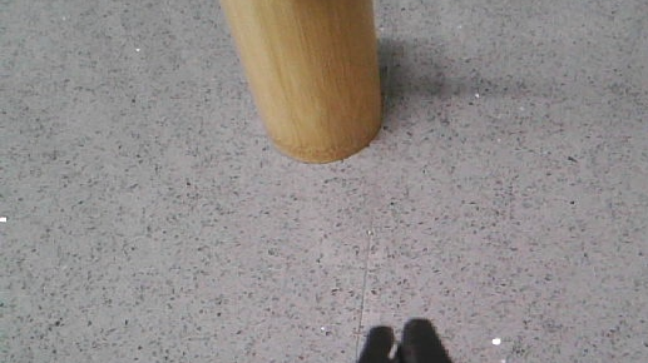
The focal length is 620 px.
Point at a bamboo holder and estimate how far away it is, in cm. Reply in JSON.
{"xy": [298, 21], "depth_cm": 30.4}
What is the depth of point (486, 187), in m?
0.379
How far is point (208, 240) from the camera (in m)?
0.364
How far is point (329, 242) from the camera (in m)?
0.360
